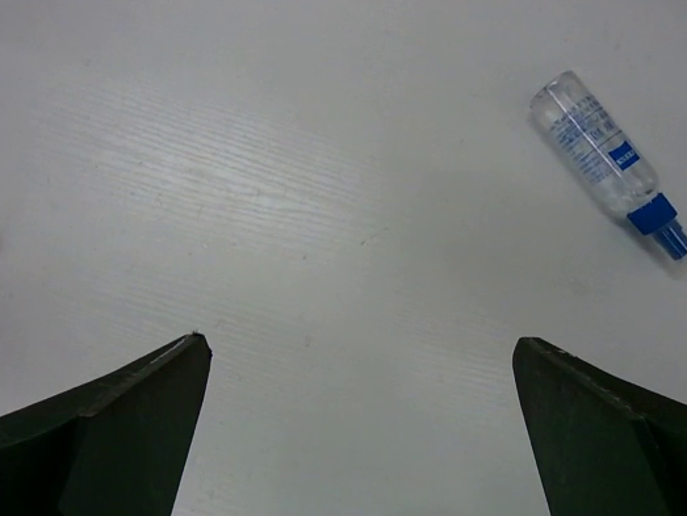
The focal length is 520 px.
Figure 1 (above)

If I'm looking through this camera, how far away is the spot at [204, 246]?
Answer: 12.4 in
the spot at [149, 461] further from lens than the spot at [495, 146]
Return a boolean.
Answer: false
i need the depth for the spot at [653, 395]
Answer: 3.6 in
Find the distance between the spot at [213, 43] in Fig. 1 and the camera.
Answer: 13.4 in
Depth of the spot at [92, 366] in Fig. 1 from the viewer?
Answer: 12.0 in
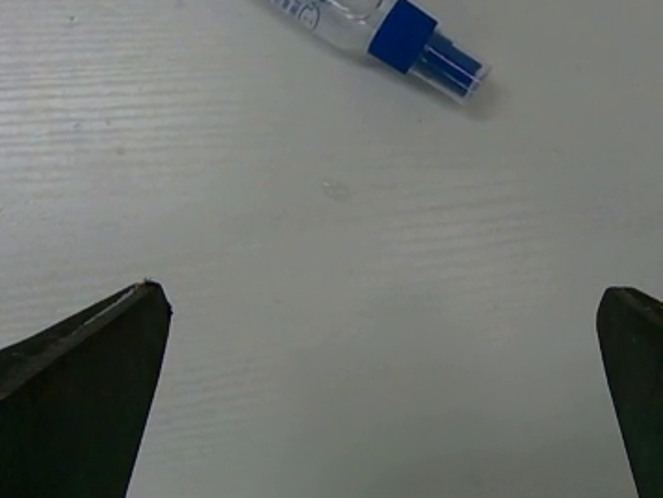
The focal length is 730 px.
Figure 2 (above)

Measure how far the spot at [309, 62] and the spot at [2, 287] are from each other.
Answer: 5.3 in
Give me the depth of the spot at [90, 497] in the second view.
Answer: 4.7 in
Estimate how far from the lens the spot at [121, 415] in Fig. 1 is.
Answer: 3.9 in
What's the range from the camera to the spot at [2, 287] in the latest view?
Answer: 10.3 in
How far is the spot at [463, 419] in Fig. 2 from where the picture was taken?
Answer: 10.5 in
